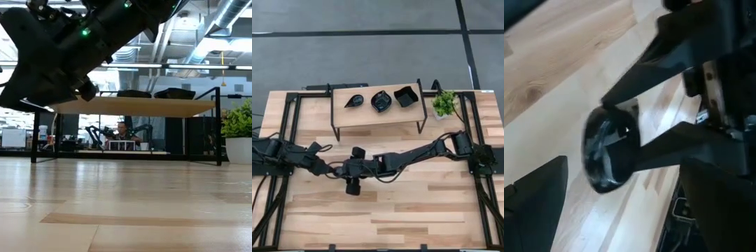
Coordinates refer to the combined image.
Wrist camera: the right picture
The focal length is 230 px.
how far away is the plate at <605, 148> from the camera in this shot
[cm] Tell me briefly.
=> I'd say 11.8 cm.
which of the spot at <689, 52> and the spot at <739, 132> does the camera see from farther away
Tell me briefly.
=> I think the spot at <739, 132>.
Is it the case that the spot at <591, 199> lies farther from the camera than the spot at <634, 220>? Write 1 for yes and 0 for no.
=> 0
